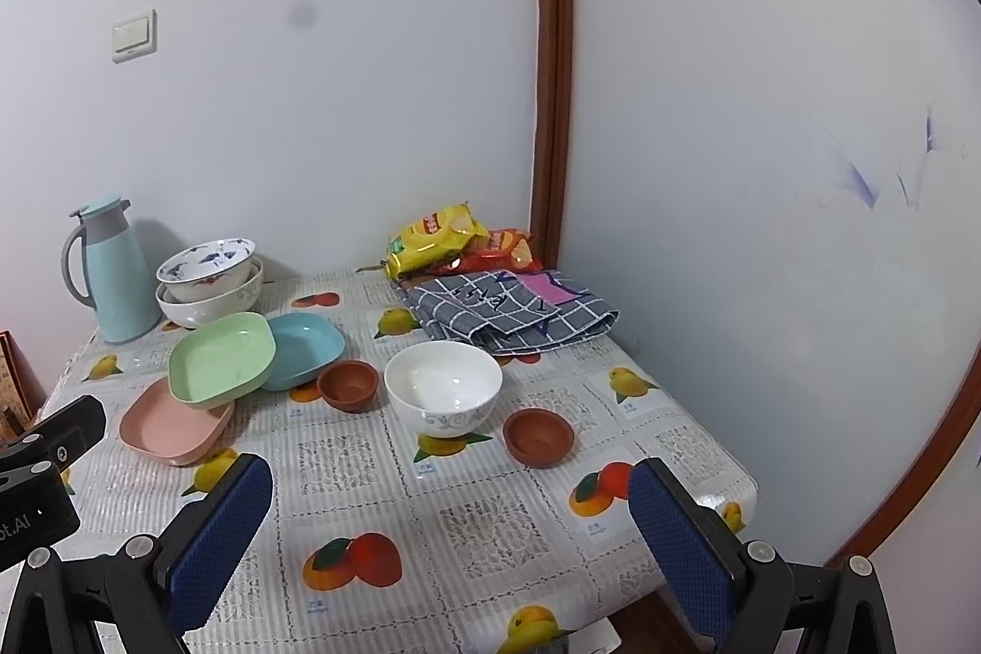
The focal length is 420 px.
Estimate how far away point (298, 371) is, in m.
0.511
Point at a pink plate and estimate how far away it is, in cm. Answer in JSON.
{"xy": [173, 429], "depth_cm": 40.7}
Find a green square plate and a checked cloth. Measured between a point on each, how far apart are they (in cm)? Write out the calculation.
Green square plate: pixel (224, 359), depth ≈ 47.3 cm
Checked cloth: pixel (510, 310), depth ≈ 60.9 cm
Difference across the image ≈ 37.8 cm
Depth difference = 60.9 - 47.3 = 13.6 cm
Total distance = √(difference across the image² + depth difference²) = √(37.8² + 13.6²) = 40.2 cm
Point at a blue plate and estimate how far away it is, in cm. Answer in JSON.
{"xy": [306, 348], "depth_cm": 55.2}
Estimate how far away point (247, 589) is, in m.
0.272
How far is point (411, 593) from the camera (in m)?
0.288
